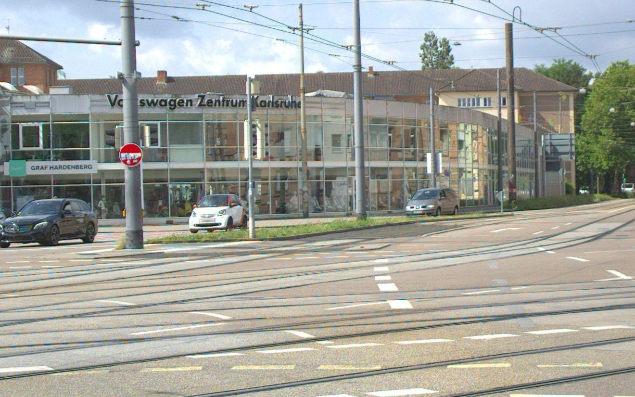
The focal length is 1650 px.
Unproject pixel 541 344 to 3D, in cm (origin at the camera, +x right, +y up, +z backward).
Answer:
(203, -131, -1489)

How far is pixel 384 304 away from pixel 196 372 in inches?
296

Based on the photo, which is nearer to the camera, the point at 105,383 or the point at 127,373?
the point at 105,383

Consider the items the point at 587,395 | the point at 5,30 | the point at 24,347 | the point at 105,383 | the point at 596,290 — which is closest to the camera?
the point at 587,395

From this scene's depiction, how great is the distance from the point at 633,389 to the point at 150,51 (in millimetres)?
32144

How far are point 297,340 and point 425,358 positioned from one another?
205 cm

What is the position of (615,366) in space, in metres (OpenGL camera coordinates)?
(2.31, -1.30, -12.82)

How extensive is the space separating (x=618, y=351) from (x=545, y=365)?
1.42 meters

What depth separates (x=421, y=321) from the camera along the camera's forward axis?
17.6 metres

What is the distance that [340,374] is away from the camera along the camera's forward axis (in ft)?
42.0

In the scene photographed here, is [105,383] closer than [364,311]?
Yes

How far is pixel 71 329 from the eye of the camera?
689 inches

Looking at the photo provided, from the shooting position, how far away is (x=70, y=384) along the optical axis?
12360 millimetres

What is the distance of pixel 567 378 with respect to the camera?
12178 millimetres

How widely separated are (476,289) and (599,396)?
11.6m

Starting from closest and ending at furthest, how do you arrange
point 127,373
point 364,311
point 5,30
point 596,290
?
point 127,373 < point 364,311 < point 596,290 < point 5,30

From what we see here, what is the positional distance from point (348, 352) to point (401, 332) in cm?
191

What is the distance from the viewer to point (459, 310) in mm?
19073

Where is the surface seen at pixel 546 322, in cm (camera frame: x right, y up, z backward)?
(238, -128, -1713)

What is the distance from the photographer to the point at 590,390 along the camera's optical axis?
37.8 feet

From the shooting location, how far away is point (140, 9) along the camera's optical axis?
42.4 m

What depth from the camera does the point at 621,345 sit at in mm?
14516
